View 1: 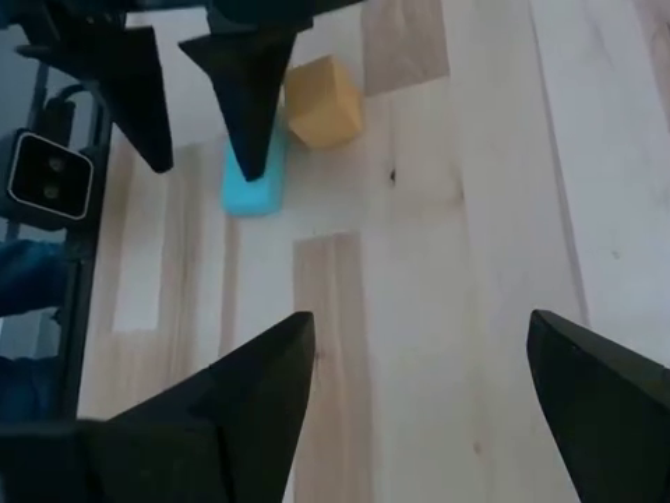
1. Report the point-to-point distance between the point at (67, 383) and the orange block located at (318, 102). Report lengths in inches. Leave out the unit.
8.7
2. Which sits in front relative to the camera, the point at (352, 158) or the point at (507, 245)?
point at (507, 245)
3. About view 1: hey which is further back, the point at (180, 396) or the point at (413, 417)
point at (413, 417)
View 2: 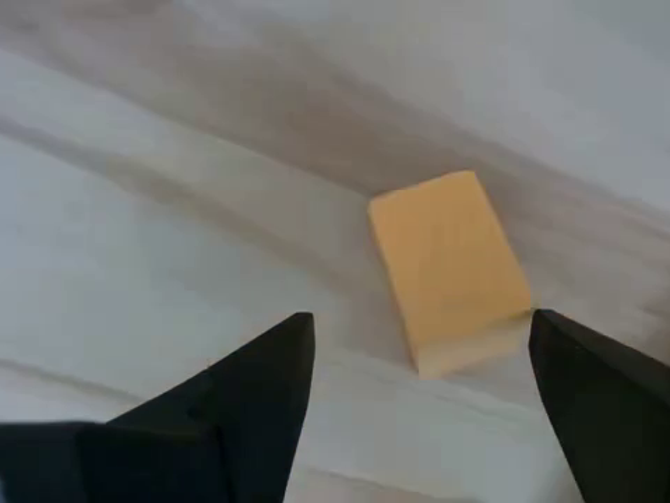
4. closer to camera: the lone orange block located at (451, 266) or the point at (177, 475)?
point at (177, 475)
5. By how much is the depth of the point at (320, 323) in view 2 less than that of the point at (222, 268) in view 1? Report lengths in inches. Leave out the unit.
4.8
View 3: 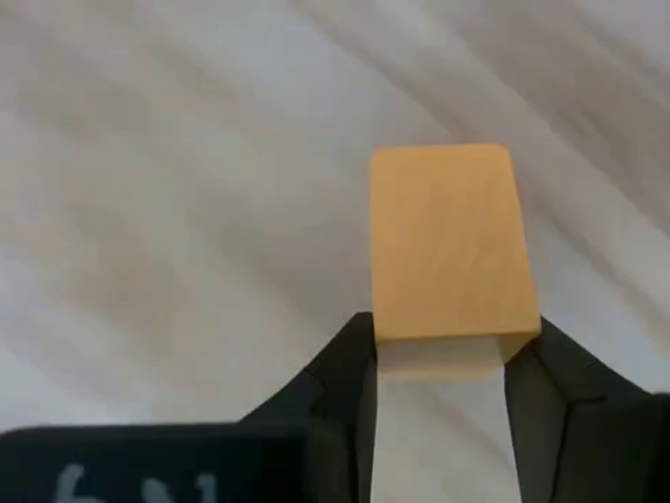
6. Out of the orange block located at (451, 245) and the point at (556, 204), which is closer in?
orange block located at (451, 245)
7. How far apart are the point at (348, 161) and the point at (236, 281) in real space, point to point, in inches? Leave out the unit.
1.9
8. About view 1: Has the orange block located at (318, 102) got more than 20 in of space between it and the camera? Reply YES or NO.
NO
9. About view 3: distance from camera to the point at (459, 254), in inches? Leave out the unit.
3.3
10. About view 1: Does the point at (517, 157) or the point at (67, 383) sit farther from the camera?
point at (67, 383)
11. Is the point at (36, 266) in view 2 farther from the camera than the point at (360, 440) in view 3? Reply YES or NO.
YES
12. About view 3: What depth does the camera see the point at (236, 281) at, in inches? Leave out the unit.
5.2
